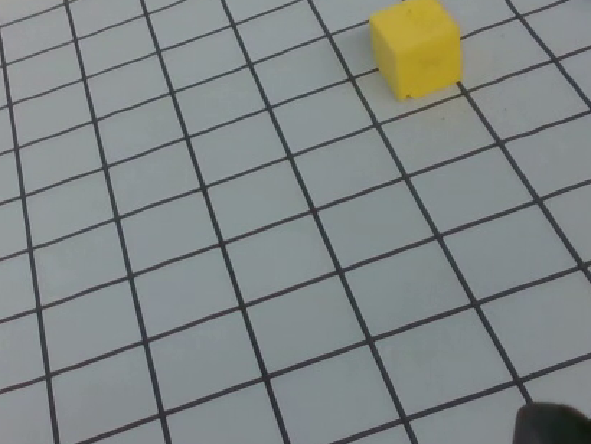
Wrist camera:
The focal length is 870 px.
the spot at pixel <30, 7> distance to camera: 61.3 centimeters
Euclidean distance the spot at pixel <369, 296> to the spot at pixel <411, 345>: 3.3 centimeters
depth of the spot at pixel <369, 296>: 40.4 centimeters
camera range to the spot at pixel <15, 314>: 43.8 centimeters
the spot at pixel <276, 221> or the spot at pixel <473, 376> farther away: the spot at pixel <276, 221>
the spot at pixel <51, 274> vs the spot at pixel <411, 345> closest: the spot at pixel <411, 345>
Euclidean the spot at pixel <30, 7>–the spot at pixel <473, 376>: 41.6 centimeters
the spot at pixel <51, 274> / the spot at pixel <276, 221> distance: 12.1 centimeters
